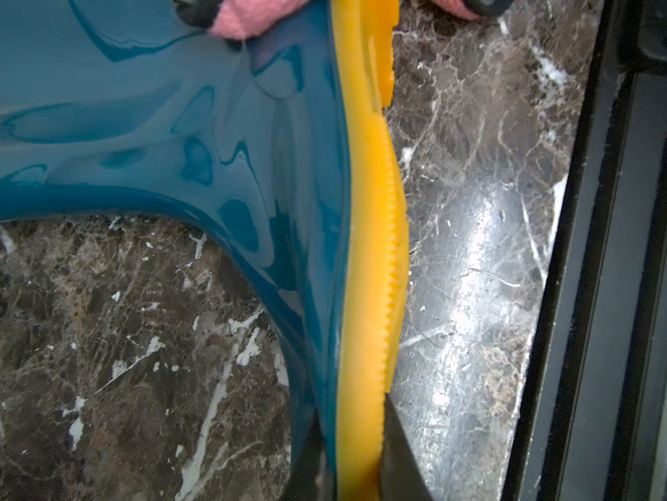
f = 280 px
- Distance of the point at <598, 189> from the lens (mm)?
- 141 mm.
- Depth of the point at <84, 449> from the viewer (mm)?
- Estimated at 157 mm.
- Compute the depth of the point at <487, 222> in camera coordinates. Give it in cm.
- That's 14.6 cm.
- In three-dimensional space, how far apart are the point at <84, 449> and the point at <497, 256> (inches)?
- I'd say 9.4 in.
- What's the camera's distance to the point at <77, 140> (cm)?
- It's roughly 14.9 cm from the lens.
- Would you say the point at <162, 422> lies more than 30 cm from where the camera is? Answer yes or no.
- No
